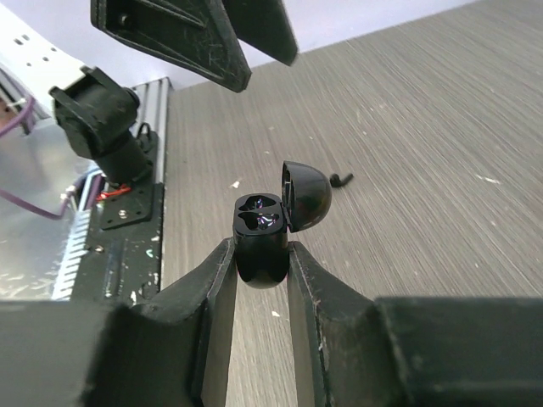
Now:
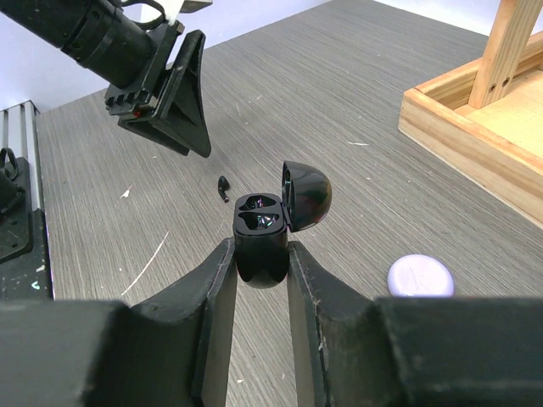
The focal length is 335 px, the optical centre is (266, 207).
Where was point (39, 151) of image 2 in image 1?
[168, 127]
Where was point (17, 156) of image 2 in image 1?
[151, 130]
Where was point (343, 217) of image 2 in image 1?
[453, 261]
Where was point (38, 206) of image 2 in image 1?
[160, 180]
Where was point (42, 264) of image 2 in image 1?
[157, 235]
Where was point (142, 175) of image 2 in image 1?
[252, 169]
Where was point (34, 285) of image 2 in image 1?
[148, 252]
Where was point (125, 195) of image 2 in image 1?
[235, 186]
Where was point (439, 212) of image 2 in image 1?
out of view
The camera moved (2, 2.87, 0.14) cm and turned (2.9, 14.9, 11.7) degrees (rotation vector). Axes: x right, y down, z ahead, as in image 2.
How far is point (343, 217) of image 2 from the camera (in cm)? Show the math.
Match in image 1: (453, 261)
Lens distortion: small
With the camera's turn undone = (453, 261) rotated by (-2.9, -14.9, -11.7) degrees = (360, 245)
Parallax in y = 245 - 217 = 28 px
Pixels from centre = 245 - 207 = 38 px
Depth = (focal length · move down - pixels from centre · move ahead) / parallax = (335 · 2.87 - 38 · 0.14) / 28 = (961.45 - 5.32) / 28 = 956.13 / 28 = 34.1 cm
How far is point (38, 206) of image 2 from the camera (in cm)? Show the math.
Match in image 1: (160, 180)
Lens distortion: small
With the camera's turn undone = (160, 180) rotated by (-2.9, -14.9, -11.7) degrees = (52, 229)
Parallax in y = 229 - 206 = 23 px
Pixels from centre = 229 - 207 = 22 px
Depth = (focal length · move down - pixels from centre · move ahead) / parallax = (335 · 2.87 - 22 · 0.14) / 23 = (961.45 - 3.08) / 23 = 958.37 / 23 = 41.7 cm
